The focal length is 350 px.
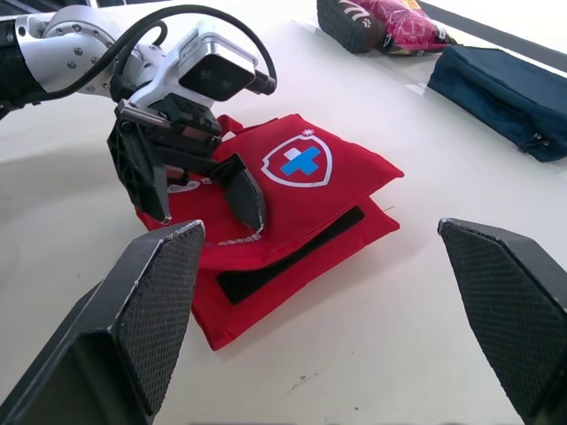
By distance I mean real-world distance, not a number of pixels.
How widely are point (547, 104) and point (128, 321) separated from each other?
517 mm

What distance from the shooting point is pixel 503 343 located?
0.07 meters

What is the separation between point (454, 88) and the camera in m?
0.49

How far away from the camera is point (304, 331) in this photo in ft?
0.80

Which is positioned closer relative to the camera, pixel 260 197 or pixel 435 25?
pixel 260 197

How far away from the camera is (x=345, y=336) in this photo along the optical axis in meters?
0.24

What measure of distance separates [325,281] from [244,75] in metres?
0.17

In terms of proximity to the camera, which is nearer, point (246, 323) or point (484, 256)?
point (484, 256)

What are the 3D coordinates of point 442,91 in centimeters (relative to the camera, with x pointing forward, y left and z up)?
(51.1, -23.8, 18.2)

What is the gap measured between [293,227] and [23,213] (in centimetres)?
24.6

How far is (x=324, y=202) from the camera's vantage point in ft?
0.83

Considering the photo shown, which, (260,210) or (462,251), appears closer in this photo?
(462,251)

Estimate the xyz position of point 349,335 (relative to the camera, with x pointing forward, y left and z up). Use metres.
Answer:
(0.242, -0.046, -0.086)

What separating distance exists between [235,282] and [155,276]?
7.01 inches

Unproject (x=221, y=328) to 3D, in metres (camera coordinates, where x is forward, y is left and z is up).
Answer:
(0.226, 0.042, -0.076)

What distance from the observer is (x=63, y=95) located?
0.29 m

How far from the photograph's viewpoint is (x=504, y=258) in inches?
2.89

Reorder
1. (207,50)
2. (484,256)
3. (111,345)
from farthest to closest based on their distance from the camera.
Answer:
(207,50)
(484,256)
(111,345)

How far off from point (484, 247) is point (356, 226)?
19.8cm

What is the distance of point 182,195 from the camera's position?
28.1 centimetres

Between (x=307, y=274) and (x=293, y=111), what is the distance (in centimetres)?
26.0

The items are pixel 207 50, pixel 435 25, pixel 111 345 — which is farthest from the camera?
pixel 435 25

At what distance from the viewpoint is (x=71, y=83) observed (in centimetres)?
28.6
